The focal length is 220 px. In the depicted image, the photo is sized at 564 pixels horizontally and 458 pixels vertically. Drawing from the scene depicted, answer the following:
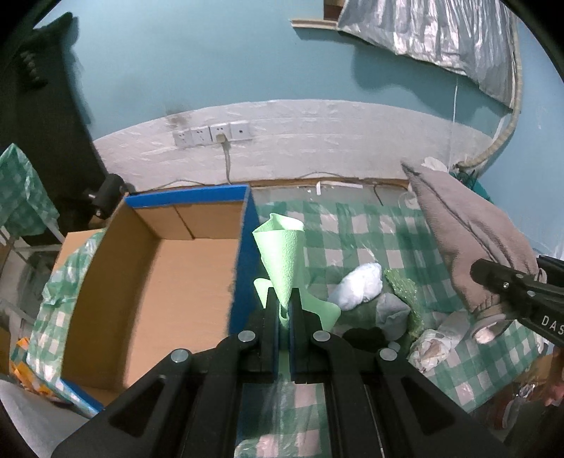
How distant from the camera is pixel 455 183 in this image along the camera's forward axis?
0.507 ft

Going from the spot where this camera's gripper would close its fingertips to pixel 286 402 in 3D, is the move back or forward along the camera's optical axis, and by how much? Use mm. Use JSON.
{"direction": "forward", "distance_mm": 67}

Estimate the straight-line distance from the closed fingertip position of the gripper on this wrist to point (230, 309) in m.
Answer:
0.059

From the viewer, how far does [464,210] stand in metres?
0.132

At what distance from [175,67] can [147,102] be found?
19.5 centimetres

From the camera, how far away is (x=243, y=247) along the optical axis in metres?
0.217

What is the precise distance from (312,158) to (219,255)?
71.4 centimetres

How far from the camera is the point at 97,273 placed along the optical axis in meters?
0.225

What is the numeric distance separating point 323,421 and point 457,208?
0.264m

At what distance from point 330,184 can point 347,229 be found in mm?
681

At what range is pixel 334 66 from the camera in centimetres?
56.6

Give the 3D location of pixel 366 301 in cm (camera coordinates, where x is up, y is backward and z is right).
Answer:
(-8.5, -26.5, 11.5)

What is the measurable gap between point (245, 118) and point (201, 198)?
62.2 centimetres

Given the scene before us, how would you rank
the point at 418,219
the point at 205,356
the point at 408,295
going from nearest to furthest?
the point at 205,356 < the point at 408,295 < the point at 418,219

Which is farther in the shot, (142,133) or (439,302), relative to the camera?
(142,133)

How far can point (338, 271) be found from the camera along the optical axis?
320mm

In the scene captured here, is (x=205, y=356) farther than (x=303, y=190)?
No

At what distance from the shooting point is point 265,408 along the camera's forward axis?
19.3 centimetres

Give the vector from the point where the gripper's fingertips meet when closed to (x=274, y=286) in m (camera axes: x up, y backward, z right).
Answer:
(0.009, 0.019, -0.003)

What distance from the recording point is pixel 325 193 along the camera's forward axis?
3.165ft

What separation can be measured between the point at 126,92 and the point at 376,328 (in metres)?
1.091

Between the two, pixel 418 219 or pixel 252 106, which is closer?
pixel 418 219

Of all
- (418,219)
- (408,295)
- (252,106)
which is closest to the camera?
(408,295)

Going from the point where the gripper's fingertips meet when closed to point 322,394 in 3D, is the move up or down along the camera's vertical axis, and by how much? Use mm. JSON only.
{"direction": "down", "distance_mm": 154}

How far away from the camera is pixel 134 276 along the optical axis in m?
0.303

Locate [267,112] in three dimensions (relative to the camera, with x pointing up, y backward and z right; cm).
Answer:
(47.6, -72.6, -4.9)

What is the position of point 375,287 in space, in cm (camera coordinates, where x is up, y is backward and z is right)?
(-6.6, -26.3, 12.7)
